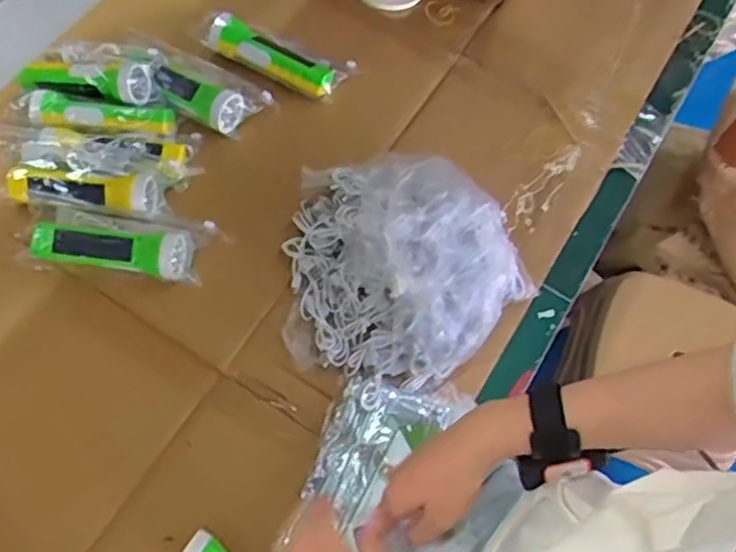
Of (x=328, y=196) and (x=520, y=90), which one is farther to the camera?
(x=520, y=90)

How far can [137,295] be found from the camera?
78.1 cm

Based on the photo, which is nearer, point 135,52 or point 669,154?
point 135,52

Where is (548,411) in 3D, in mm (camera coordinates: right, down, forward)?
(131, 99, 495)

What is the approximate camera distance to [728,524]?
1.163 ft

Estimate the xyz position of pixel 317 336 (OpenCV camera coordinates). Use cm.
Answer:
(-5.7, 6.9, 77.2)

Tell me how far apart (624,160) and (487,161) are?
0.181 m

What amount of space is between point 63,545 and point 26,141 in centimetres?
46.2

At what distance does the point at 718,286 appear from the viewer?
53.23 inches

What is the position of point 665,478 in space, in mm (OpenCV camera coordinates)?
(198, 135, 453)

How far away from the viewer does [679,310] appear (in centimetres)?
111.1

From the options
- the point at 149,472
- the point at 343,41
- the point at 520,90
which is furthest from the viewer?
the point at 343,41

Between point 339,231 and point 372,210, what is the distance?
4.6 centimetres

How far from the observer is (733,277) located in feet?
4.357

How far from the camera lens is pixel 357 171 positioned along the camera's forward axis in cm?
81.4

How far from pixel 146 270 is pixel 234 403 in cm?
18.3

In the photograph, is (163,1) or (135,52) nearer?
(135,52)

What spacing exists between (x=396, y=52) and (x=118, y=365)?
22.62 inches

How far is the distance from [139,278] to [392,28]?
510mm

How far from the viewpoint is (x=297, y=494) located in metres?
0.708

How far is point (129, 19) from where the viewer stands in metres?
1.178

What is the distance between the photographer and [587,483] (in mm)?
543

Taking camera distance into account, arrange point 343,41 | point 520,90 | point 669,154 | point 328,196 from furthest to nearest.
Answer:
point 669,154, point 343,41, point 520,90, point 328,196
